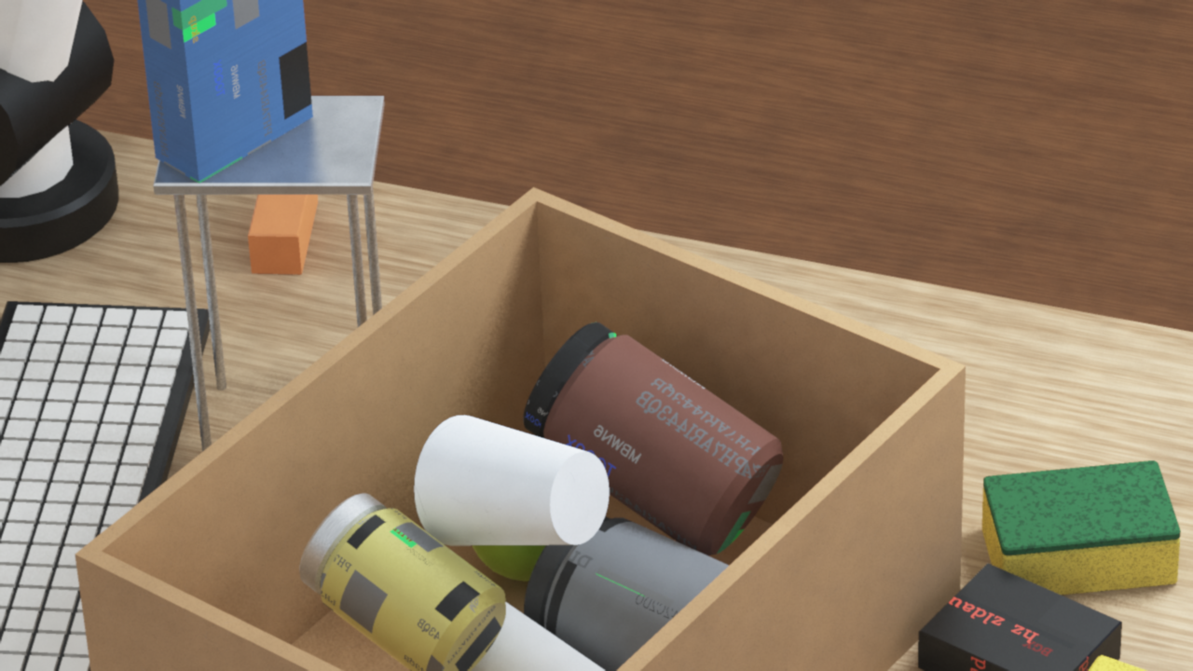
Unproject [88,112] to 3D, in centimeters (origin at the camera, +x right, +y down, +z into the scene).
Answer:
(-48.4, -21.2, 420.5)

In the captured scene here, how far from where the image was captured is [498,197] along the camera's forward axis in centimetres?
407.4

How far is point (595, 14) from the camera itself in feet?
14.14

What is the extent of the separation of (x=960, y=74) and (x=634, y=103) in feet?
1.03

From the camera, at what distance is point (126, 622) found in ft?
7.67

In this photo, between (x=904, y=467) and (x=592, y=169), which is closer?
(x=904, y=467)

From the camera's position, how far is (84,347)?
2.73 metres

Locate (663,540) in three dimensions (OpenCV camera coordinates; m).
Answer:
(0.037, 0.114, 2.457)

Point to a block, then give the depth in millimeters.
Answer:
(281, 233), 2790 millimeters

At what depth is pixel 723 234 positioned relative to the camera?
13.180 feet

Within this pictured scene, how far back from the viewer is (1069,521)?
253.0cm

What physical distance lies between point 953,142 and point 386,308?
1.70 metres

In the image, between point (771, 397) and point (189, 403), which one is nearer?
point (771, 397)

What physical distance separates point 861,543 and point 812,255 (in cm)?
159.0

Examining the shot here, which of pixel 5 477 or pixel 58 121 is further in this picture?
pixel 58 121

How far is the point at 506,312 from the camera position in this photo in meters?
2.59

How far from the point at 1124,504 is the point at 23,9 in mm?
742

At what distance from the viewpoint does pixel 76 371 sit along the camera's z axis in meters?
2.71

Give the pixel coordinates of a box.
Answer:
(1015, 629)
